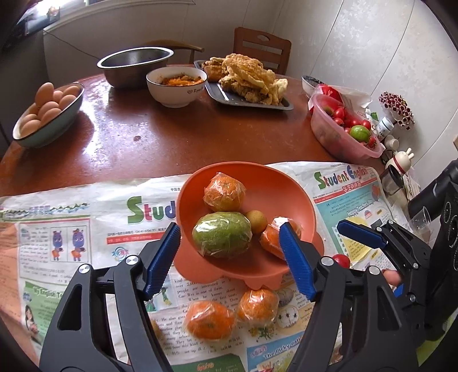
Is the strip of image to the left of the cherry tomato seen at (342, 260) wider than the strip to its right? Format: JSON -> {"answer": "yes"}
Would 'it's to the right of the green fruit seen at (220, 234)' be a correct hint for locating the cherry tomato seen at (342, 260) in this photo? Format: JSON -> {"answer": "yes"}
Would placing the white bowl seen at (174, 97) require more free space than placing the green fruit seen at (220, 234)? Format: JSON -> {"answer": "yes"}
